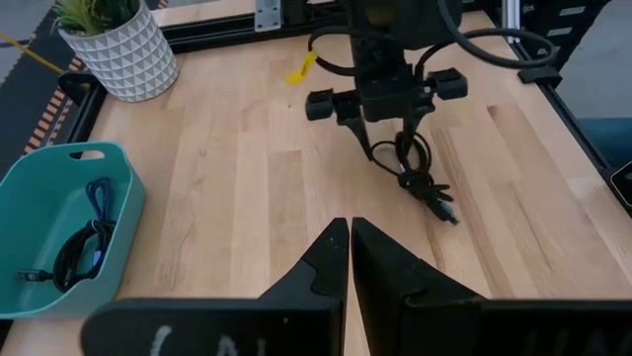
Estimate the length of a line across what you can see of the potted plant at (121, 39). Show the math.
Real size ≈ 12.2 cm
Edge pixels: (83, 61), (154, 21)
Size in the image = √((154 − 83)² + (61 − 21)²) = 81 px
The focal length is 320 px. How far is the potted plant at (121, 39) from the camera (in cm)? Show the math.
Depth = focal length × real size / size in the image = 320 × 12.2 / 81 = 48.2 cm
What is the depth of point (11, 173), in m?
0.379
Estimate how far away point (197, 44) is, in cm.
61.4
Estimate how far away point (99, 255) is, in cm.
37.8
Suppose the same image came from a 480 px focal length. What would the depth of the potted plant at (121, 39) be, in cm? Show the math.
Depth = focal length × real size / size in the image = 480 × 12.2 / 81 = 72.3 cm
